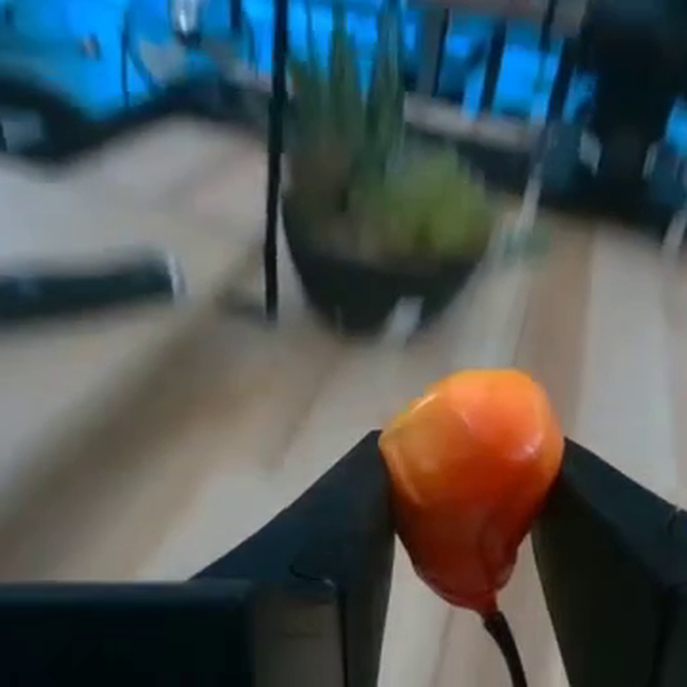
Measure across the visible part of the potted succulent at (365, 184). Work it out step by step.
Physical size ≈ 13.2 cm
Endpoints: (304, 60), (432, 318)
Size in the image = sqrt((432 - 304)^2 + (318 - 60)^2) = 288 px
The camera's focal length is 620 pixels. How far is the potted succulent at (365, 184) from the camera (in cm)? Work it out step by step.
Distance = focal length * physical size / size in the image = 620 * 13.2 / 288 = 28.4 cm
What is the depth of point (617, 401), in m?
0.30
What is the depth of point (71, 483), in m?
0.22
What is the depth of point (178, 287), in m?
0.23
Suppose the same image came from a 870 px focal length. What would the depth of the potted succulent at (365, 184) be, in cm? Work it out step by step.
Distance = focal length * physical size / size in the image = 870 * 13.2 / 288 = 39.9 cm
